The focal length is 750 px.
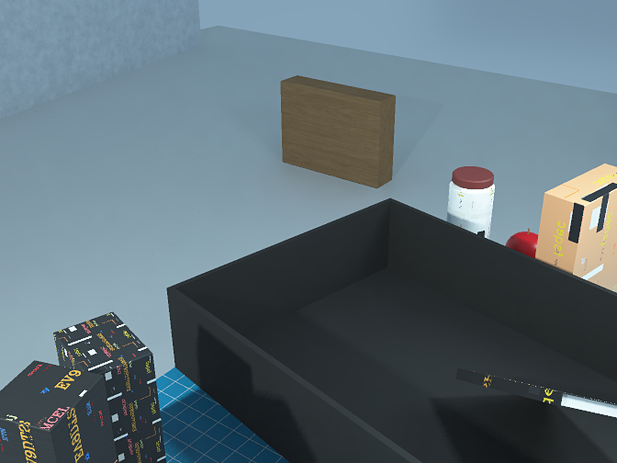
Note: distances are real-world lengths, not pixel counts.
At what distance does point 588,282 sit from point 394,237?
0.330m

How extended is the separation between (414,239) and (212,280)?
33.7 centimetres

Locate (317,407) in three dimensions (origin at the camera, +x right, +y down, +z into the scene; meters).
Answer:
(0.009, 0.175, 0.751)

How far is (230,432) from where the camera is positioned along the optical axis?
0.874 m

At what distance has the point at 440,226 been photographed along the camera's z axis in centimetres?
109.1

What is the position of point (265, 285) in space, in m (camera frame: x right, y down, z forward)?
(-0.058, 0.074, 1.035)

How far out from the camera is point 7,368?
239.5 cm

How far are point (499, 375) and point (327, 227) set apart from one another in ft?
1.027

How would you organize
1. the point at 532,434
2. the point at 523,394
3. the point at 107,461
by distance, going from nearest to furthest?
the point at 107,461, the point at 523,394, the point at 532,434

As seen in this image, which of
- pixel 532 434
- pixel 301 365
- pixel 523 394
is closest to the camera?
pixel 523 394

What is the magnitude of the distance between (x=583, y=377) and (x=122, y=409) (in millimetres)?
572

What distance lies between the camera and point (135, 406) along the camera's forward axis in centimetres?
74.3

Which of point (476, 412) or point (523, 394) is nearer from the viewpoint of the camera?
point (523, 394)

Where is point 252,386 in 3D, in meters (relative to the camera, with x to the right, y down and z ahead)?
(-0.063, 0.172, 0.841)

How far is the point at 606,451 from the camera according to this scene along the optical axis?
83.1 cm

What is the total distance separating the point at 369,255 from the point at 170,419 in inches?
16.41

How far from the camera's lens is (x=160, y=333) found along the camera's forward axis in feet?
8.398

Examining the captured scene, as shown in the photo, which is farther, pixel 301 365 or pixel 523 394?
pixel 301 365

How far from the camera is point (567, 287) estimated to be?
95.3 centimetres

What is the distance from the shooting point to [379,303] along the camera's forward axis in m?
1.111

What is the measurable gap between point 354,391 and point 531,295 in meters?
0.276

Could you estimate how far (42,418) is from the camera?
59.7 centimetres

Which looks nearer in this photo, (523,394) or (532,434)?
(523,394)
